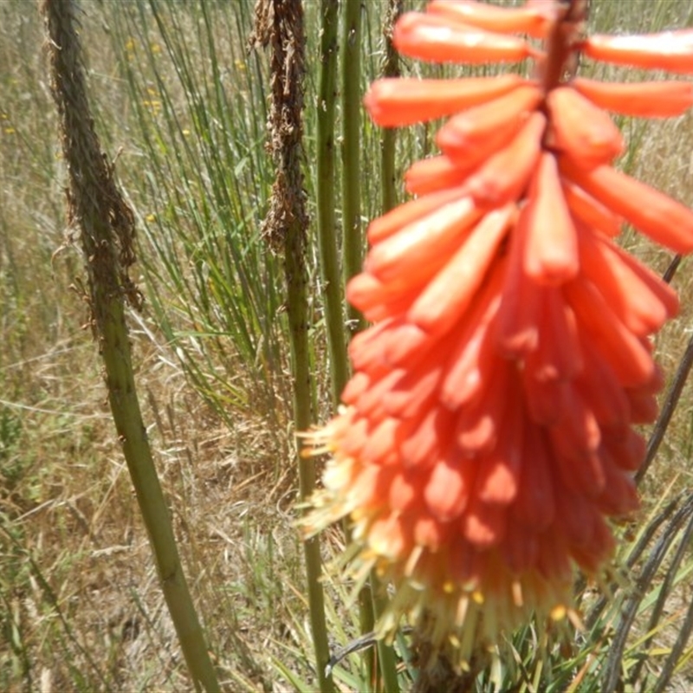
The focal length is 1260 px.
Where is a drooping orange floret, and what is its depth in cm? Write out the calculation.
Location: (431, 97)
Opposite edges: (365, 106), (527, 81)
Span in pixels = √((527 - 365)² + (106 - 81)²) = 164 px
Actual span ≈ 3.1 cm
Depth = focal length × actual span / span in pixels = 1260 × 3.1 / 164 = 23.8 cm
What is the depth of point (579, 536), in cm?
23.7
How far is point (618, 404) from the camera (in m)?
0.23
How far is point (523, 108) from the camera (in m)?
0.23
